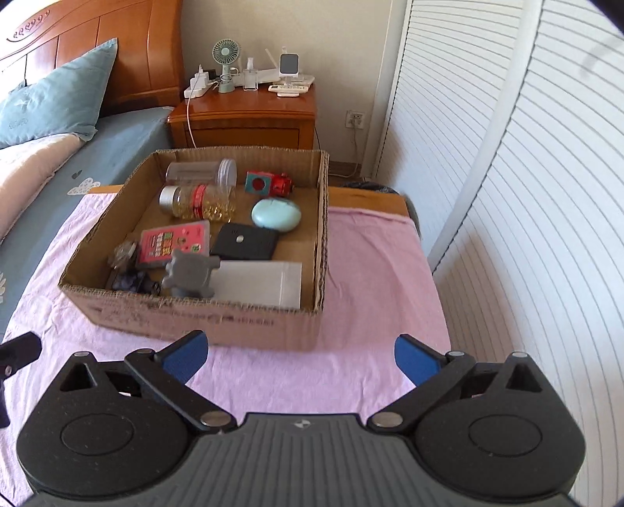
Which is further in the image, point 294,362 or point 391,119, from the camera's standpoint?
point 391,119

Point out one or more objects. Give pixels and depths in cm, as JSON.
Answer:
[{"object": "black case", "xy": [246, 243], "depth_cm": 31.2}, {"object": "mint case", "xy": [276, 214], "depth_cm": 33.3}, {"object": "white box", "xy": [257, 282], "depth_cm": 24.8}, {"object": "cardboard box", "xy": [203, 318], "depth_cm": 21.9}, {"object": "grey figurine", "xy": [191, 273], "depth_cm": 22.3}, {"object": "pill bottle", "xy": [199, 201], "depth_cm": 31.8}]

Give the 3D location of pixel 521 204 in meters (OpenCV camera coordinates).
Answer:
(0.346, -0.100, 0.354)

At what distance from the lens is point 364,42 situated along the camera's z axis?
0.894 metres

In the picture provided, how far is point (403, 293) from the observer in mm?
310

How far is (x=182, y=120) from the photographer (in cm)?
78.0

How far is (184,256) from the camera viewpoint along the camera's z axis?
0.225 meters

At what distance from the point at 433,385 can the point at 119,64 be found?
1279 millimetres

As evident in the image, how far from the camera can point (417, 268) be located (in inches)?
13.32

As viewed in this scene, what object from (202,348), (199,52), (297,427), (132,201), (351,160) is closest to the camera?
(297,427)

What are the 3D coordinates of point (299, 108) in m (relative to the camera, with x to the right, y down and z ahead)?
(-0.008, -0.491, 0.805)

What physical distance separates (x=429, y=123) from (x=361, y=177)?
67.4cm

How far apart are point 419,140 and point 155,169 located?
78.7 cm

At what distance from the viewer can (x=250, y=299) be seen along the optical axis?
238mm

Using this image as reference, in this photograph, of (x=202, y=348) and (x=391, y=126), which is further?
(x=391, y=126)

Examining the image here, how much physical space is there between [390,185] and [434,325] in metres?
0.949

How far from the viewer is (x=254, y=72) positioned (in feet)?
2.861

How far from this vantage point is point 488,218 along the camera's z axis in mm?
447
